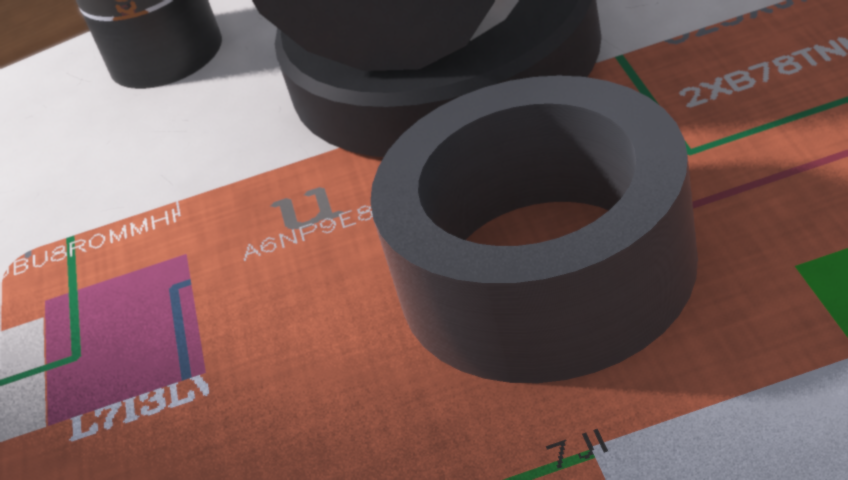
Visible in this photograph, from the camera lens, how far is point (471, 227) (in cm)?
49.3

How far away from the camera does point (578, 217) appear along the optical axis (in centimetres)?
48.9

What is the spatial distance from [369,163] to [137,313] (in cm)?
11.6

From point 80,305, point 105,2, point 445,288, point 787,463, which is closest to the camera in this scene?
point 787,463

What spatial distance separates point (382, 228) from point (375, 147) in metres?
0.107

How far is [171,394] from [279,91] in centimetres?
18.7

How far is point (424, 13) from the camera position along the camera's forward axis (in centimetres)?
49.5

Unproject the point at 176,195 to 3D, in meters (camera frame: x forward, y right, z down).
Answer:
(0.557, -0.108, -0.019)

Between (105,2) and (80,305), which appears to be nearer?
(80,305)

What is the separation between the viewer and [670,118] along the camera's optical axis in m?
0.444

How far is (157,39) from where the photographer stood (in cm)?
61.0

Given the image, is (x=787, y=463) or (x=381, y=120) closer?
(x=787, y=463)

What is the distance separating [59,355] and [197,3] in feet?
0.673

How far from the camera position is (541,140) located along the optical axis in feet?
1.570

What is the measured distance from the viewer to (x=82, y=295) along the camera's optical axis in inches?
20.40

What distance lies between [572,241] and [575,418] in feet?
0.192

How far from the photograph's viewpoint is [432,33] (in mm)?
501

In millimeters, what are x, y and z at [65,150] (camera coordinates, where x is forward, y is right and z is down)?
(602, -169, -42)

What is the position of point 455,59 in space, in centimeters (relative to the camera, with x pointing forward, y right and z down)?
(52.4, 1.3, -7.4)

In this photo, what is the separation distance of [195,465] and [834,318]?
222 mm

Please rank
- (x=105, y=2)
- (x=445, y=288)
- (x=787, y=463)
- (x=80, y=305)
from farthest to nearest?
(x=105, y=2) > (x=80, y=305) > (x=445, y=288) > (x=787, y=463)

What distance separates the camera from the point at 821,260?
446mm

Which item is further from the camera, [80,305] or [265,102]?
[265,102]
